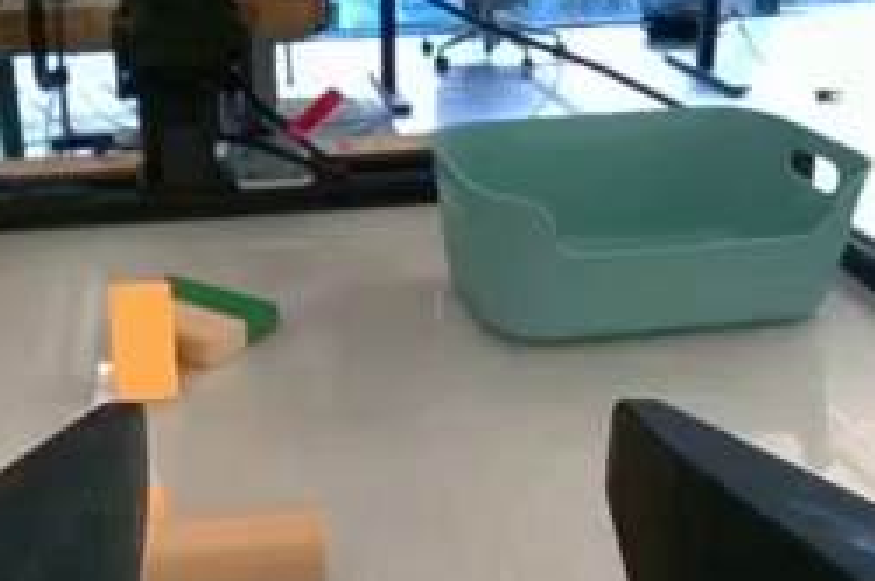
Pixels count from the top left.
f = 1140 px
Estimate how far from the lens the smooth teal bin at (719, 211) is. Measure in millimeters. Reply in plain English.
The distance between the lens and the smooth teal bin at (719, 211) is 654 mm.
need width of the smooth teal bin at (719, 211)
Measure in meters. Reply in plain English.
The estimated width of the smooth teal bin at (719, 211) is 0.191 m.
